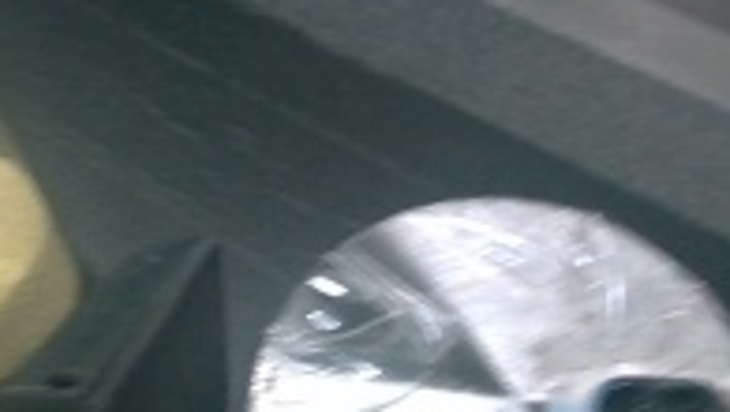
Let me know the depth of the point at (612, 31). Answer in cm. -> 171
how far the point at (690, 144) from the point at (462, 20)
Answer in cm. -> 55
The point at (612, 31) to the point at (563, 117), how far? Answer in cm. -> 30
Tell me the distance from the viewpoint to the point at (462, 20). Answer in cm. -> 174
